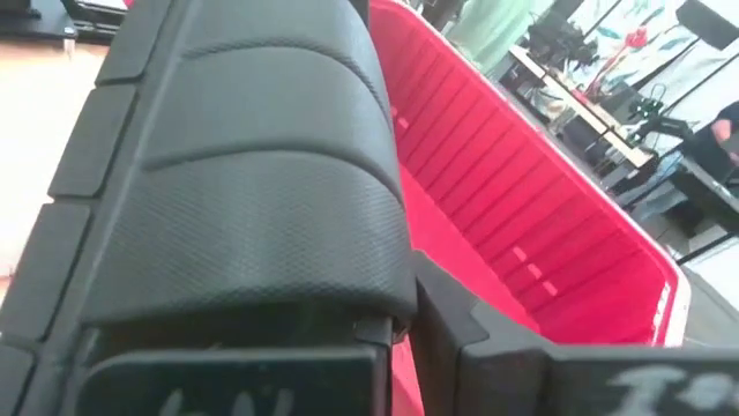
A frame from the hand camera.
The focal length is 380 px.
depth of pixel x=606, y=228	19 in
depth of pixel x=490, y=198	23 in
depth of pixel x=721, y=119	100 in
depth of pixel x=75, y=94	17 in
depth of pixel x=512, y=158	21 in
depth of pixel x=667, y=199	106 in
